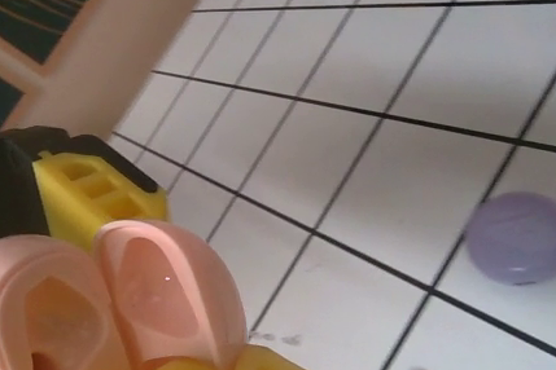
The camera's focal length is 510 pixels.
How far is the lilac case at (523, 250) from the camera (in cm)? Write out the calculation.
Real size ≈ 4.8 cm
Edge pixels: (523, 192), (523, 285)
Size in the image = 285 − 192 = 93 px
Depth = focal length × real size / size in the image = 510 × 4.8 / 93 = 26.3 cm
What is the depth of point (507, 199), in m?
0.264
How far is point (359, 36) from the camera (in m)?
0.435
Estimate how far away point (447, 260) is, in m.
0.290
